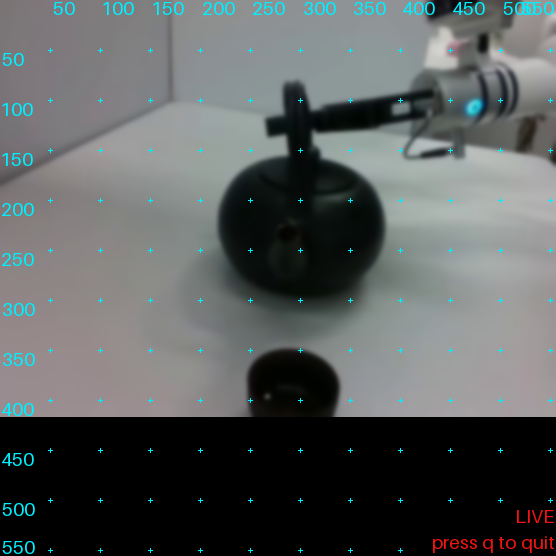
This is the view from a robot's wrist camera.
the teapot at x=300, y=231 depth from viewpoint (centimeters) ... 36.3
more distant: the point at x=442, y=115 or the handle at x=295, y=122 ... point at x=442, y=115
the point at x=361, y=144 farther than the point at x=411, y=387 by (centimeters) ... 42.6
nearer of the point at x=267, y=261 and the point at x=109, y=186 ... point at x=267, y=261
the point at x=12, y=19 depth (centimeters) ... 53.1
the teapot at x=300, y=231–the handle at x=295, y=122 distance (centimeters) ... 7.5
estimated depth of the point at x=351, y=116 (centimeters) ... 41.7
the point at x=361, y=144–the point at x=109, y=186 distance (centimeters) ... 36.4
